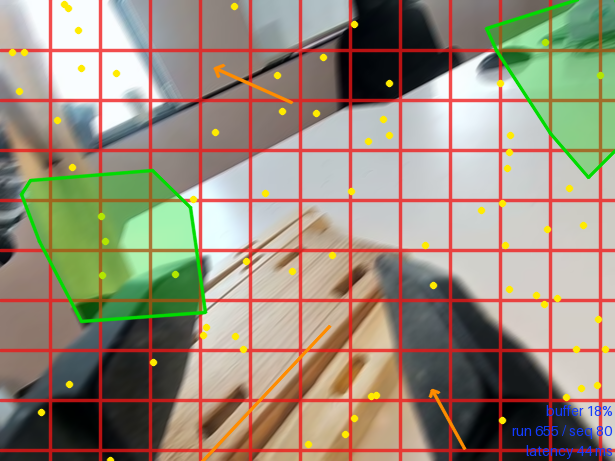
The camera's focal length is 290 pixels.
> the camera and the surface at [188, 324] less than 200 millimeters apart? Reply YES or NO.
YES
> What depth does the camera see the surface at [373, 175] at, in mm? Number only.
453
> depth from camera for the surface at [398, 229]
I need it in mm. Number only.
315
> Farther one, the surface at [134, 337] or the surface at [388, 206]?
surface at [388, 206]
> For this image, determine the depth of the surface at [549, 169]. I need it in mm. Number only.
298
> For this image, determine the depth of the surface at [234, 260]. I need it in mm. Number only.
334
